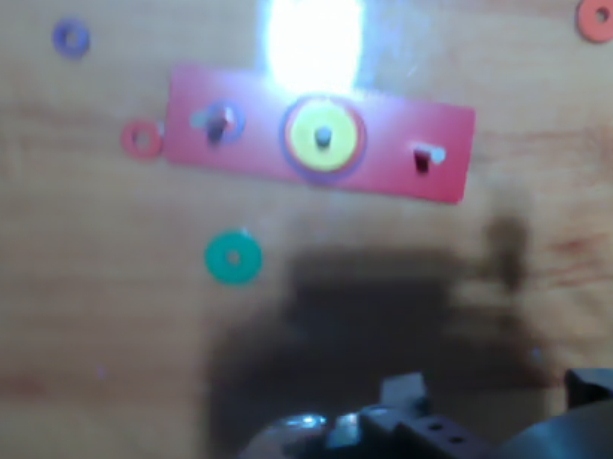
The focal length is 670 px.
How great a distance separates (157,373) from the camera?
17.06 inches

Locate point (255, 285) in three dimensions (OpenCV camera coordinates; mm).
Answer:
(-31, 35, 424)

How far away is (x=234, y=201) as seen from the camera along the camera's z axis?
41.7cm

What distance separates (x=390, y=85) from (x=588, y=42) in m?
0.124

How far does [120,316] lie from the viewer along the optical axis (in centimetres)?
42.9

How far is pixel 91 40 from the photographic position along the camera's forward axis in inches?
16.04

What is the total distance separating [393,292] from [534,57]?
16.9 cm

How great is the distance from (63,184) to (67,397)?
0.433 feet

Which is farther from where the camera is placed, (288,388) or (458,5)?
(288,388)

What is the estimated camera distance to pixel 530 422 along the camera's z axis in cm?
43.2

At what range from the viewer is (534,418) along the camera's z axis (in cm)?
43.2

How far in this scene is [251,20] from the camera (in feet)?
1.324

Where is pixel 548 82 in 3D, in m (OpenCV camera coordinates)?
(0.148, -0.090, 0.402)

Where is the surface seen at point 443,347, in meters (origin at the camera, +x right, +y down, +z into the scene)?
(0.088, 0.076, 0.426)

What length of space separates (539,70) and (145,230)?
25.8 centimetres

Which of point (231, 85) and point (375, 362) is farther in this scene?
point (375, 362)

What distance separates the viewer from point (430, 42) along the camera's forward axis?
0.402m

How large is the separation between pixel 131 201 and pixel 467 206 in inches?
8.03

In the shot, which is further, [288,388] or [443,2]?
[288,388]

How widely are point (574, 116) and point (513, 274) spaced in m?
0.105

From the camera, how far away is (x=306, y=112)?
36.8 cm
